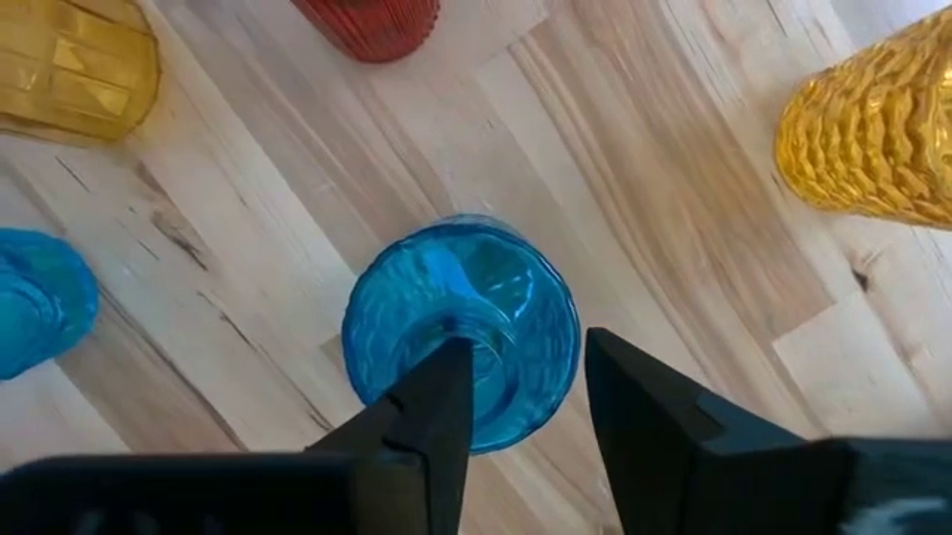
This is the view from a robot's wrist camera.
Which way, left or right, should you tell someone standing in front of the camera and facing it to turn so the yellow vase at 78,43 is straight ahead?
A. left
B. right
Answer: B.
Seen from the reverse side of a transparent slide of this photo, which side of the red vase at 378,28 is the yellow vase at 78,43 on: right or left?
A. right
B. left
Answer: A.
